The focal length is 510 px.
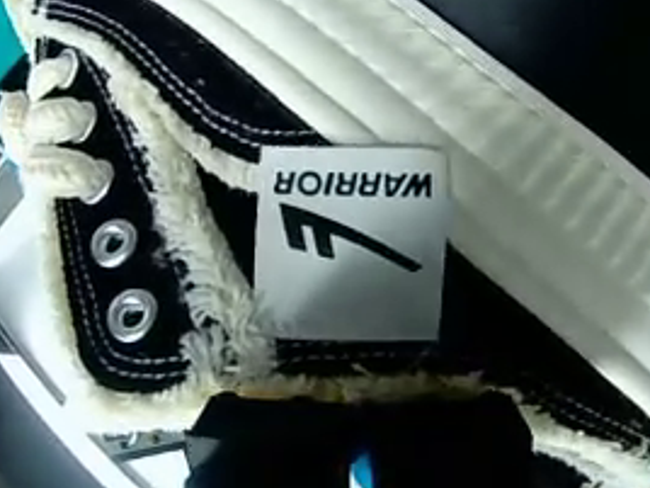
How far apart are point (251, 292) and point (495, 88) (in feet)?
0.183

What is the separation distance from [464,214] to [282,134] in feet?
0.114

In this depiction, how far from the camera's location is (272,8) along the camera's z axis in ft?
0.291

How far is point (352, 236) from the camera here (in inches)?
3.26

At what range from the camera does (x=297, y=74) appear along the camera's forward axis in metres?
0.087

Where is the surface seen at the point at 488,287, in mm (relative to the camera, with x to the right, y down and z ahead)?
(26, 8, 78)

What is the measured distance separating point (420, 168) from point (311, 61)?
0.028 metres

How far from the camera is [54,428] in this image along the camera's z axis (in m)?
2.683

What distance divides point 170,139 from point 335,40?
4.0cm

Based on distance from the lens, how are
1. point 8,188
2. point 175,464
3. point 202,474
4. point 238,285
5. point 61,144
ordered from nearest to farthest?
point 202,474 → point 238,285 → point 61,144 → point 175,464 → point 8,188

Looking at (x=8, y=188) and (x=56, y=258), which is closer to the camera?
(x=56, y=258)

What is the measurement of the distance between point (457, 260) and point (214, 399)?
0.157 ft

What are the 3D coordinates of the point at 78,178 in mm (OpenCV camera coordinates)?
(-57, -13, 108)

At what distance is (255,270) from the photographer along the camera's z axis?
0.089 meters

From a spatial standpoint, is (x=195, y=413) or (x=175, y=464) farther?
(x=175, y=464)

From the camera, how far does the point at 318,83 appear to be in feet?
0.282

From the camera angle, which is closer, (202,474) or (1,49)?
(202,474)

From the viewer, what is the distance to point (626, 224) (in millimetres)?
73

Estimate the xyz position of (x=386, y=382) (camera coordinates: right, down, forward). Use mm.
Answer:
(10, 24, 85)

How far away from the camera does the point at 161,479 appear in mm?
2797

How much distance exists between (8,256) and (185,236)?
12.410 ft

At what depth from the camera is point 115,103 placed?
0.108 metres

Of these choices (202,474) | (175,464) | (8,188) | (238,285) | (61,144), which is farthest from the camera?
(8,188)
